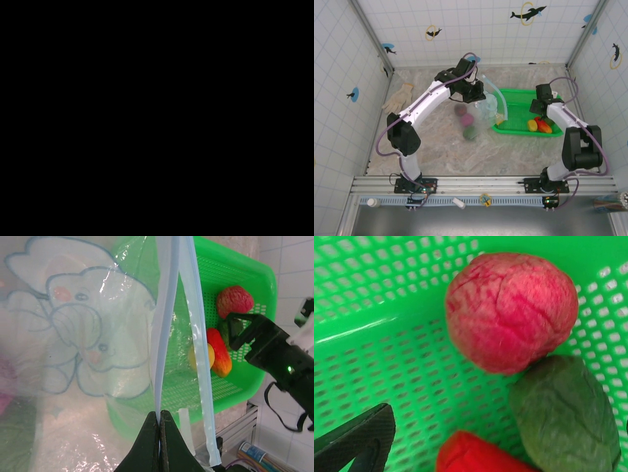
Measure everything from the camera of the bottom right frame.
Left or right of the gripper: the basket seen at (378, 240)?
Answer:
Left, I think.
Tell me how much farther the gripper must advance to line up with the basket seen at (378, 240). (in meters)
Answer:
Approximately 0.045 meters.
